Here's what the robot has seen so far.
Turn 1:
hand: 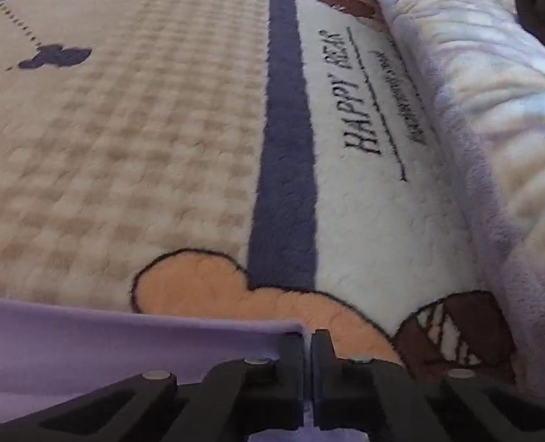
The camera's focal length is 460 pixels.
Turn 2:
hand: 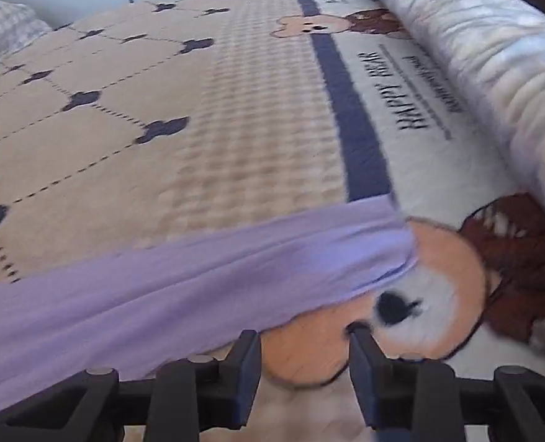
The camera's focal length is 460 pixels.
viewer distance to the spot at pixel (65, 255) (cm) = 31.9
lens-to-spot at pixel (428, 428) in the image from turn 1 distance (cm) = 6.6
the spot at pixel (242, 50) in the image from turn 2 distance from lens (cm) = 65.1
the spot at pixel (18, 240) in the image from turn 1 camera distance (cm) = 19.4
